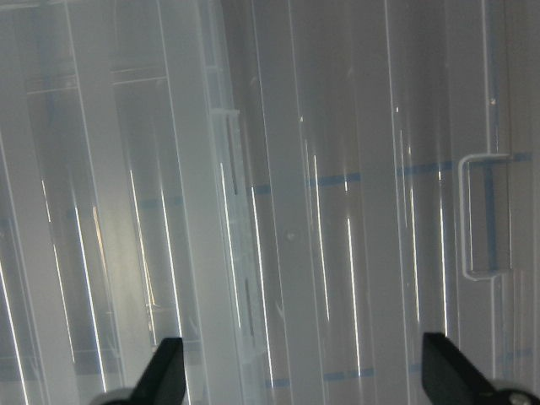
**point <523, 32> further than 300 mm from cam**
yes

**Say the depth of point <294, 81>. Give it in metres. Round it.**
0.43 m from the camera.

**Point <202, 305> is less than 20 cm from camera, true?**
no

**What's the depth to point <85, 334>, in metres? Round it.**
Its depth is about 0.47 m.

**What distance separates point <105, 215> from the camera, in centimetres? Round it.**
I'd estimate 45 cm.

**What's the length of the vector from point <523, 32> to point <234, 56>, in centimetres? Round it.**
approx 32 cm

